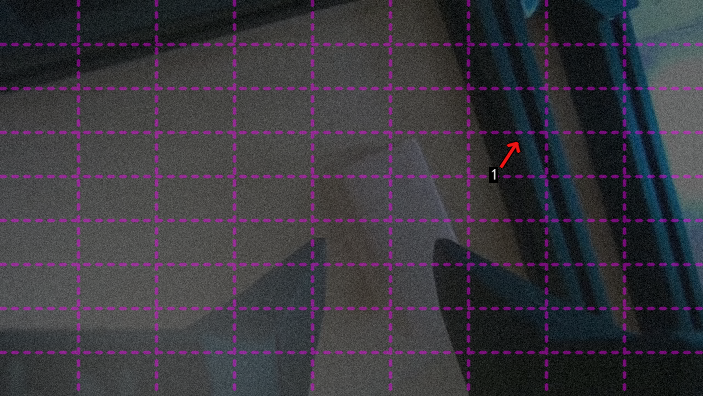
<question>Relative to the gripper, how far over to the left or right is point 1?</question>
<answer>right: 63 mm</answer>
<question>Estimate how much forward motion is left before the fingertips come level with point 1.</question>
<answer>58 mm</answer>
